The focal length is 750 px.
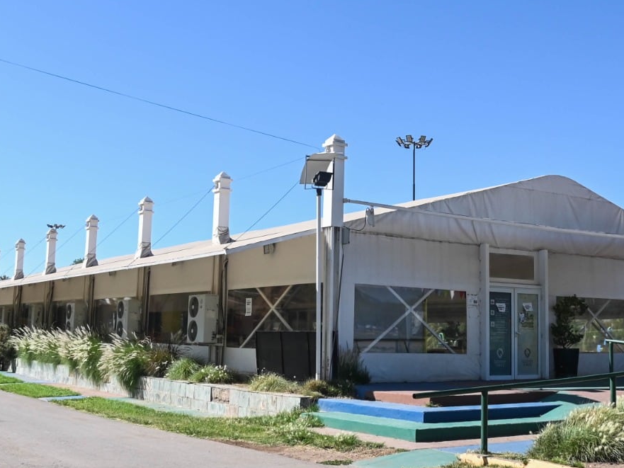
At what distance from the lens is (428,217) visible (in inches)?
620

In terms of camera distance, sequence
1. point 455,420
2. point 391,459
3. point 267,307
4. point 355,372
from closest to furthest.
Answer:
point 391,459 < point 455,420 < point 355,372 < point 267,307

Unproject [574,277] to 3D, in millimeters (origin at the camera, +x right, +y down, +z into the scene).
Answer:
(6440, 1058, 18119)

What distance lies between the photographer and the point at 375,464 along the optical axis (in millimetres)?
8634

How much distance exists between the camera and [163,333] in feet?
70.0

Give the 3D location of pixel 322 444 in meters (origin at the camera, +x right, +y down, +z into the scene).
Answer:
(0.14, 2.82, 10.03)

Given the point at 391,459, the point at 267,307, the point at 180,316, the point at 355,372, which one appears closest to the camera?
the point at 391,459

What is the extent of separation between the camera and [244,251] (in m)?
17.5

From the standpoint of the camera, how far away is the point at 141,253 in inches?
901

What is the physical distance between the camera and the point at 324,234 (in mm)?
14305

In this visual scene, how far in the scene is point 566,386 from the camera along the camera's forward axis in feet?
47.4

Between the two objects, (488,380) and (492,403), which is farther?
(488,380)

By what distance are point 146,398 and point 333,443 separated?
8.51 m

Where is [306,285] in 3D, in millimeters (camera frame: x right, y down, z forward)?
(-114, 1075, 15674)

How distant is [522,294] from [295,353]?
5854 mm

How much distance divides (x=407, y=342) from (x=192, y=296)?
20.1 ft

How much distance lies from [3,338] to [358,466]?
78.7ft

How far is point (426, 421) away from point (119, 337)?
11.9 metres

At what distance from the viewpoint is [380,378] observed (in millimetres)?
14940

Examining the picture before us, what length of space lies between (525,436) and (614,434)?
2.43 meters

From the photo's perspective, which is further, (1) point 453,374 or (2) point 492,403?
(1) point 453,374

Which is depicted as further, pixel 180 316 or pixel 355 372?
pixel 180 316

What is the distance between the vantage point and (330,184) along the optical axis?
14154mm
